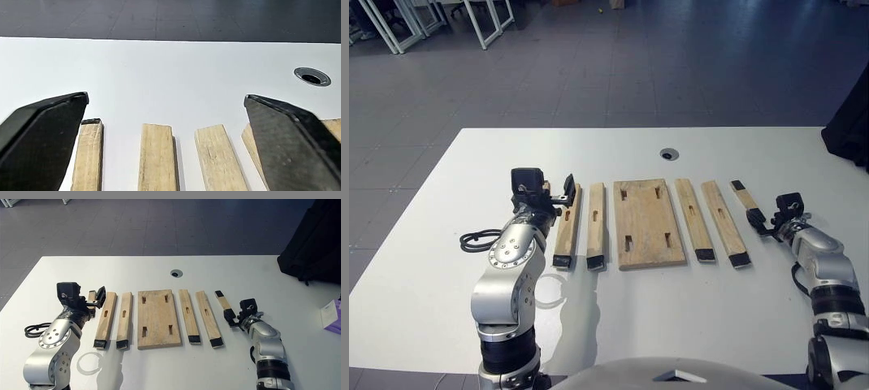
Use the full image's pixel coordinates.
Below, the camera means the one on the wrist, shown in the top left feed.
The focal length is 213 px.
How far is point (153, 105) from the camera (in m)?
0.309
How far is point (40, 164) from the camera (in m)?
0.064
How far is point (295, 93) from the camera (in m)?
0.342
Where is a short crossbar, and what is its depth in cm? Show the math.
Position in the image: (85, 179)
Opposite edges: (72, 181), (101, 183)
Apparent size = sqrt((101 - 72)**2 + (183 - 181)**2) = 29 px
Actual size ~ 2.7 cm
Distance = focal length * actual size / apparent size = 213 * 2.7 / 29 = 19.8 cm
